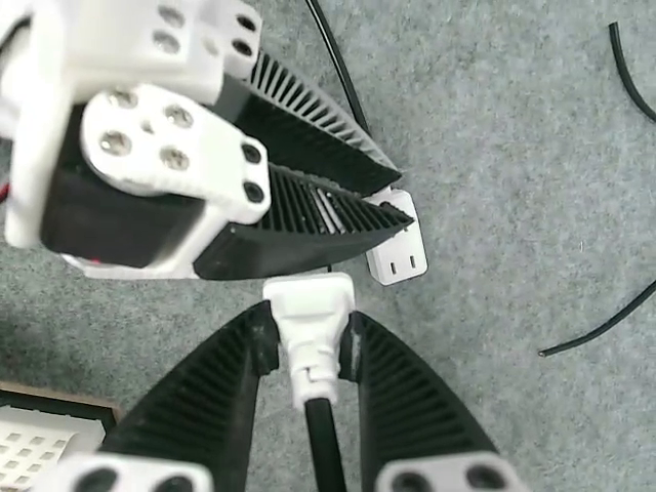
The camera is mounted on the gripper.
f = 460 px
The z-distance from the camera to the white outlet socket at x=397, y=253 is 26.2 centimetres.
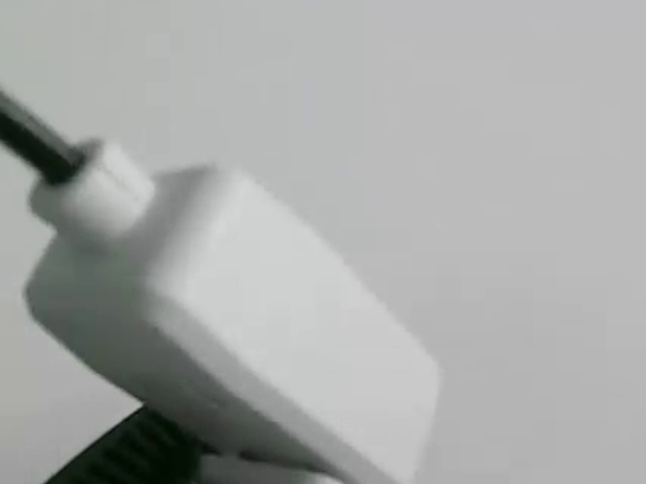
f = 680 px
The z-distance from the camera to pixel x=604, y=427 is 32.4 centimetres.
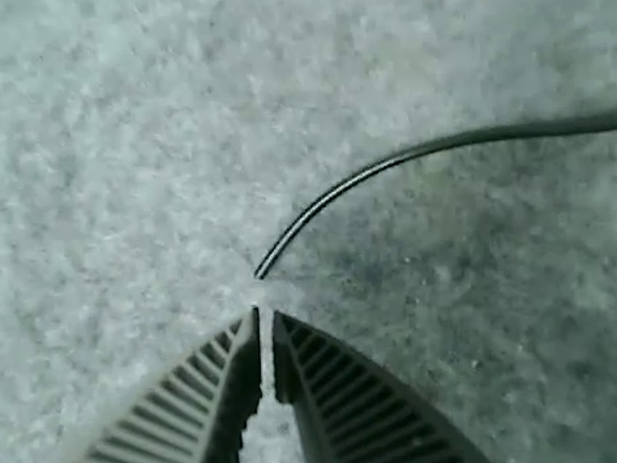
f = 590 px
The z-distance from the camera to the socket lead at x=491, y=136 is 14.8 centimetres.
